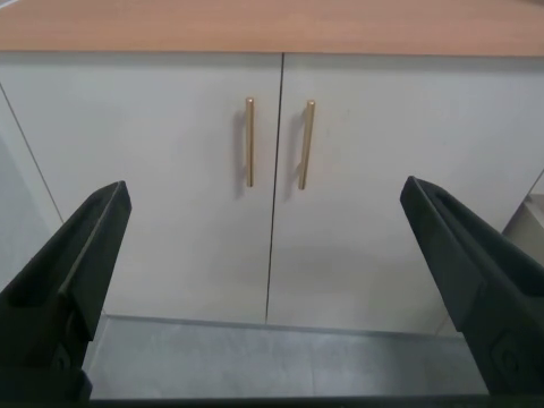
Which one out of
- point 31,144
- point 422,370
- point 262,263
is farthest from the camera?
point 422,370

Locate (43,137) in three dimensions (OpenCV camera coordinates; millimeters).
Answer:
(-339, -99, 516)

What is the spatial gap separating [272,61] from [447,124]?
243mm

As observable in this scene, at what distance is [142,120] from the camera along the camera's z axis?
497 mm

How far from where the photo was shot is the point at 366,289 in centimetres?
75.3

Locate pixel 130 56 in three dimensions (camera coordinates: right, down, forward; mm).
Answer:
(-173, -181, 437)

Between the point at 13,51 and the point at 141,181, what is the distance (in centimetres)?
23.9

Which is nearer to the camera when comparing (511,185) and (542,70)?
(542,70)

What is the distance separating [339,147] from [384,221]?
0.171m

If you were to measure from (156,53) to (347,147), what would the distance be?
0.917ft

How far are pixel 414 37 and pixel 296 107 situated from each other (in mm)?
155

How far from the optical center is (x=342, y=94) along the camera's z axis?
0.473 m

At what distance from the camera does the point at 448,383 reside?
886mm

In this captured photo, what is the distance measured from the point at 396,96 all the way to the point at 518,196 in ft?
0.877

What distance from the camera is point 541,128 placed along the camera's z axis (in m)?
0.504

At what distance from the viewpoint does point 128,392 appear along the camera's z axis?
0.823 m

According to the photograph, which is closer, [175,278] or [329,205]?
[329,205]

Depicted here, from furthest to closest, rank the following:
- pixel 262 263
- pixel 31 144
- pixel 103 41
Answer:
pixel 262 263 > pixel 31 144 > pixel 103 41

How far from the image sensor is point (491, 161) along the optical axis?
0.539 m

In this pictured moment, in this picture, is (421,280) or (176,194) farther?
(421,280)

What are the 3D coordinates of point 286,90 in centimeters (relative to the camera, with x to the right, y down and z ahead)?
(1.6, -14.3, 46.8)

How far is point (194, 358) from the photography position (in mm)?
893

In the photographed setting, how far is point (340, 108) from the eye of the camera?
0.485m
